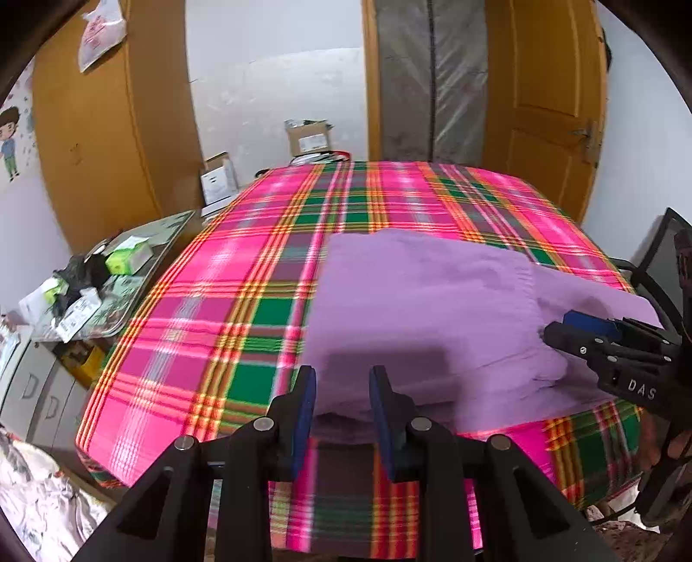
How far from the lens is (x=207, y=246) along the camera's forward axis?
351mm

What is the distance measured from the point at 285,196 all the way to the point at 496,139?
5.143 ft

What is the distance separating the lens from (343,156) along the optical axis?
121.4cm

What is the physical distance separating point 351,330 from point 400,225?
0.241 meters

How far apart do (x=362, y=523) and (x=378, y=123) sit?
1.533 m

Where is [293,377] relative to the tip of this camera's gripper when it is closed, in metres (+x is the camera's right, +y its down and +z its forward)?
(-0.037, 0.021, 0.060)

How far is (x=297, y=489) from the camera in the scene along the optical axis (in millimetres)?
130

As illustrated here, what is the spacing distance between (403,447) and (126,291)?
2.336 feet

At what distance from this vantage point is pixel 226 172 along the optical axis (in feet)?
4.012

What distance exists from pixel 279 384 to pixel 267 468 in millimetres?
128

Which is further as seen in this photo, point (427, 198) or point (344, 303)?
point (427, 198)

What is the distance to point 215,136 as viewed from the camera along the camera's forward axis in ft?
3.822

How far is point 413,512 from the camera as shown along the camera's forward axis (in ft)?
0.374

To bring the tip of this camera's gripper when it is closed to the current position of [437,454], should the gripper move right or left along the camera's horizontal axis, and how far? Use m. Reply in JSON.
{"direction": "right", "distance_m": 0.026}

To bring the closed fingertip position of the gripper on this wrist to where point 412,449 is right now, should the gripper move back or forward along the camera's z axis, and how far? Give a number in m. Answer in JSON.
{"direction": "back", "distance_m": 0.064}

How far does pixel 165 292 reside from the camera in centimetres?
27.4

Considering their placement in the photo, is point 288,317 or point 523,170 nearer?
point 288,317

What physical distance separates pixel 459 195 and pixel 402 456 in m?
0.503

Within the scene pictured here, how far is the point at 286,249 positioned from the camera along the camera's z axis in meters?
0.323

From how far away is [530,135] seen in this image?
2.888ft

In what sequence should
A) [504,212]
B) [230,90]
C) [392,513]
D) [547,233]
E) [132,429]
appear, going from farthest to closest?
[230,90]
[504,212]
[547,233]
[132,429]
[392,513]

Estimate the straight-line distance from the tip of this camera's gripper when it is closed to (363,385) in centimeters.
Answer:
1.4

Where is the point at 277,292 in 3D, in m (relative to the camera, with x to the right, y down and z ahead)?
(-0.067, -0.010, 0.262)

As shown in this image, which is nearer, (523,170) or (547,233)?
(547,233)

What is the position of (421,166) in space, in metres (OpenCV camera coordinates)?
(0.202, -0.351, 0.595)

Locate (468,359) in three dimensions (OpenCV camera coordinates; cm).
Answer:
(7.5, 3.4, 14.4)

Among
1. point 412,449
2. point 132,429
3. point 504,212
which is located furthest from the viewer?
point 504,212
